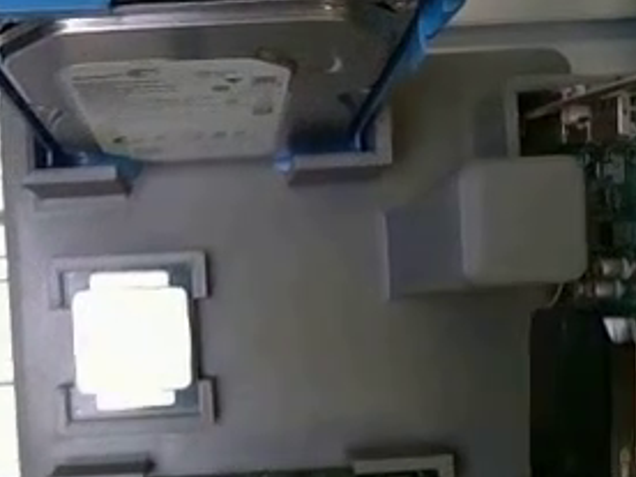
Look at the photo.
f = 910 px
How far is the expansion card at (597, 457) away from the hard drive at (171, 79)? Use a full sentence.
The estimated distance from the hard drive at (171, 79) to the expansion card at (597, 457) is 0.171 m.
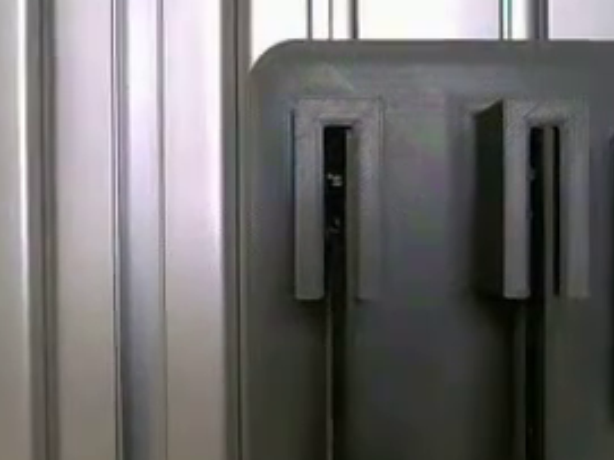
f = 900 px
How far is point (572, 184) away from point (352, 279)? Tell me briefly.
The estimated distance from point (352, 279) to point (572, 184) is 0.042 m.
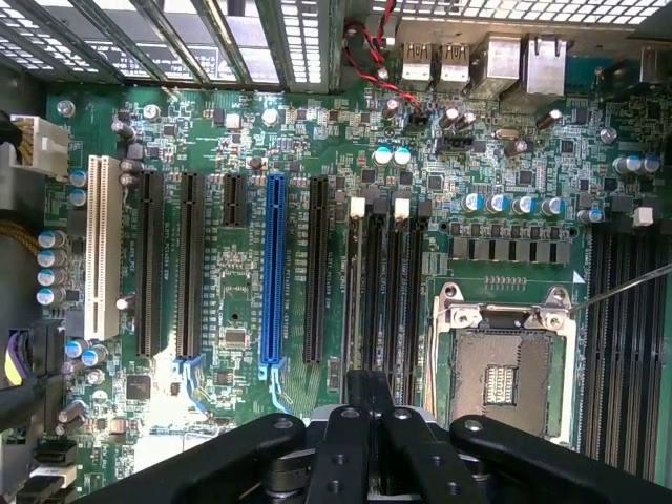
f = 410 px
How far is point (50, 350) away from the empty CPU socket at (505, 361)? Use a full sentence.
The estimated distance from the empty CPU socket at (505, 361) to point (50, 350) is 0.222 m.
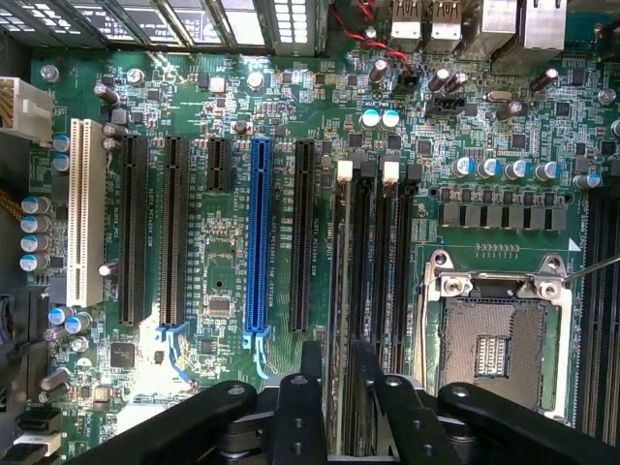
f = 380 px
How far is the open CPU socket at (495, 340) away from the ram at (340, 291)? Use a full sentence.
The estimated distance from the ram at (340, 291) to the open CPU socket at (495, 340) is 0.080 m.
